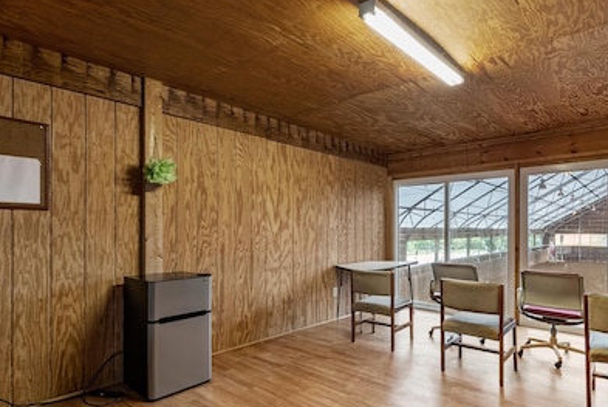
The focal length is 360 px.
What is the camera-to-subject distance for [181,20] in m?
2.34

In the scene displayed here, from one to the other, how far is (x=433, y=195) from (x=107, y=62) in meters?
4.44

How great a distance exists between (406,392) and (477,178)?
3443 mm

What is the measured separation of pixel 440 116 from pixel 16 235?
12.7 feet

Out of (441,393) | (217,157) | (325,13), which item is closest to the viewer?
(325,13)

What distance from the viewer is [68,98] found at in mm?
2870

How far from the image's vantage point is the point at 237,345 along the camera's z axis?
3753 millimetres

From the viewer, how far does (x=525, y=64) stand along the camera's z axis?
2.63 m

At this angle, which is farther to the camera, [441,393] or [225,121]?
[225,121]

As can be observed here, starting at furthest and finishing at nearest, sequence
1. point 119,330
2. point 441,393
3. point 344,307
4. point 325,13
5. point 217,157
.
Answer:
point 344,307 > point 217,157 > point 119,330 > point 441,393 > point 325,13

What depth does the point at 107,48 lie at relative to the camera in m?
2.72

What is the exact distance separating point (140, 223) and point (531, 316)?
11.6ft

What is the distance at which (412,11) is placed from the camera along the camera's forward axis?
209cm

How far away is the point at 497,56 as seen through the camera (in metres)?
2.55

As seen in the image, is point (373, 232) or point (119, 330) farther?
point (373, 232)

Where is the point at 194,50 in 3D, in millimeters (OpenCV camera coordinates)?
(-746, -1063, 2703)

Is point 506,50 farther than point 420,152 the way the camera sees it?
No

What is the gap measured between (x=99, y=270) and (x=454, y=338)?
3.43m

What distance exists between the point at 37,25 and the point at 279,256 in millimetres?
2783

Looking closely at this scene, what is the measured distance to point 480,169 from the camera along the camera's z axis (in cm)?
483

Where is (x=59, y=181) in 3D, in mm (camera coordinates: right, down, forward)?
(-1732, -138, 2796)

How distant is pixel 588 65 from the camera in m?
2.59

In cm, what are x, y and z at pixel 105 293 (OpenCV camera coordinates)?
(-152, 72, 295)
